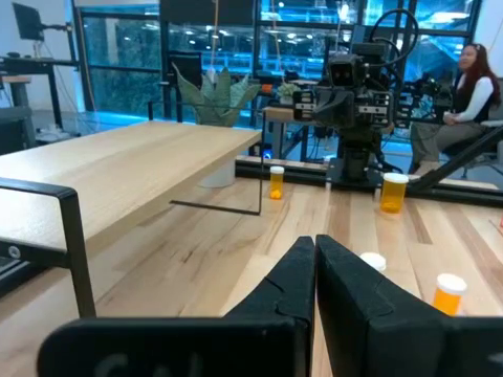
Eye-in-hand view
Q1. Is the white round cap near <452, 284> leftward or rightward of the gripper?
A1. Right.

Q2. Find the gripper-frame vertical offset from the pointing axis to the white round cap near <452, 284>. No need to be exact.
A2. 14 cm down.

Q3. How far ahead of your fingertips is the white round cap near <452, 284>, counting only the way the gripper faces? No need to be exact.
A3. 18 cm.

